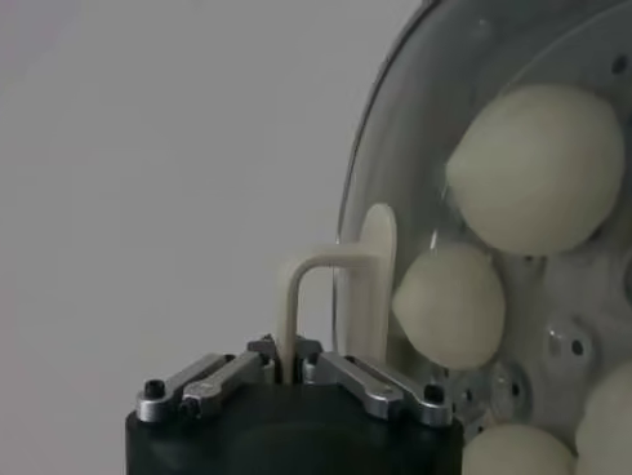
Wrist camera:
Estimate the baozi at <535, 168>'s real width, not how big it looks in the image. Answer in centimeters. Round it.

7cm

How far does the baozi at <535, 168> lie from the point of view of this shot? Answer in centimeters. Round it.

18cm

